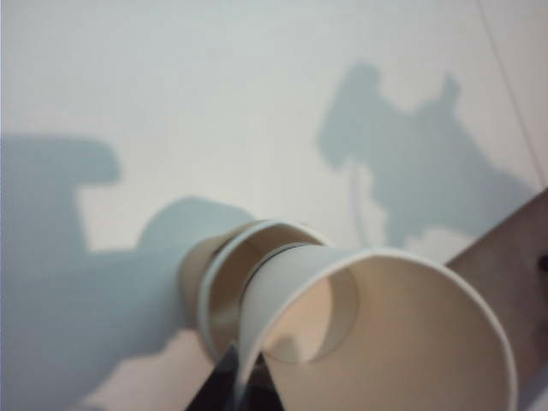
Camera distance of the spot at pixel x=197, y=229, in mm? It's 254 mm away.
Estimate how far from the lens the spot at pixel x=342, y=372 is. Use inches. It's roughly 6.1 in from the lens.
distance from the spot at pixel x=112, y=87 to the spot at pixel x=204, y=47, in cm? roughly 6.7 cm
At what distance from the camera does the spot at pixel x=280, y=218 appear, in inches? Depth: 10.9 in.
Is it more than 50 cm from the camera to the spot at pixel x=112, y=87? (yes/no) No.
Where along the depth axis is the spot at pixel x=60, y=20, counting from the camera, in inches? About 8.9 in from the camera.
